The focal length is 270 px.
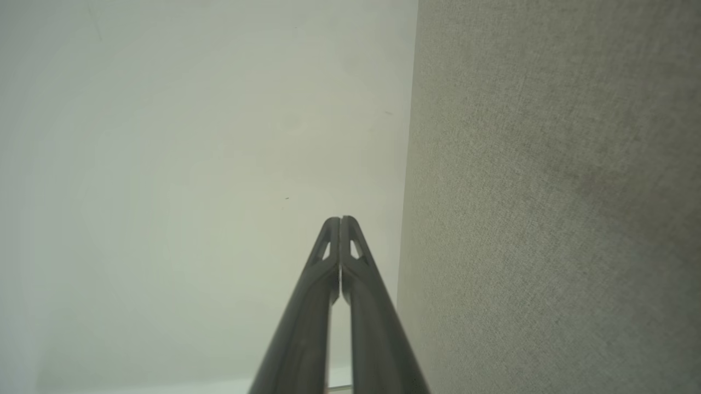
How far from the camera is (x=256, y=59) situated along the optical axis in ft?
1.37
